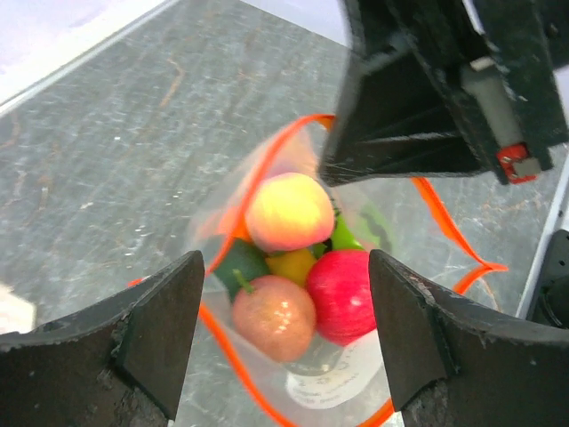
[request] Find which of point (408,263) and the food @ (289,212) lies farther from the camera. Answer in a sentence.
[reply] Checking point (408,263) against the food @ (289,212), the farther from the camera turns out to be point (408,263).
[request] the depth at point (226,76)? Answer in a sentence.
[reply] Judging by eye, point (226,76) is 0.548 metres from the camera.
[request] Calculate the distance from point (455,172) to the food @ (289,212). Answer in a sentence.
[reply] The real-world distance between point (455,172) and the food @ (289,212) is approximately 0.157 metres.
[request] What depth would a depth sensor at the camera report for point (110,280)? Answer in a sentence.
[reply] Relative to the camera, point (110,280) sits at a depth of 0.379 metres.
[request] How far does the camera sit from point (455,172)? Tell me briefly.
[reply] The picture puts point (455,172) at a depth of 0.138 metres.
